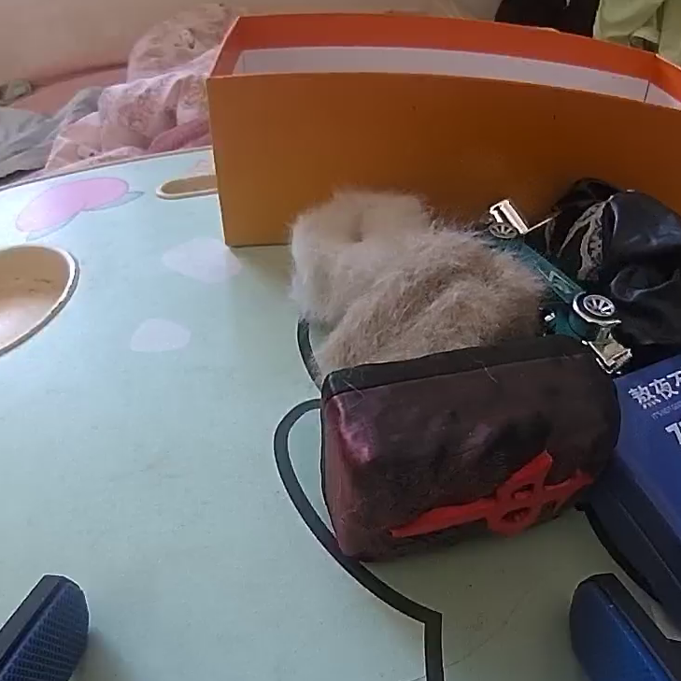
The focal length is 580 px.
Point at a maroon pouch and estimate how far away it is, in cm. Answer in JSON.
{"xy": [439, 449], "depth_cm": 9.6}
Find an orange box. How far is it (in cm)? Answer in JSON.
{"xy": [455, 112], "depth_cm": 16.5}
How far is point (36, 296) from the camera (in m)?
0.20
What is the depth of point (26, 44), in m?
1.07
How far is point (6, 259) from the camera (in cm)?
21.4
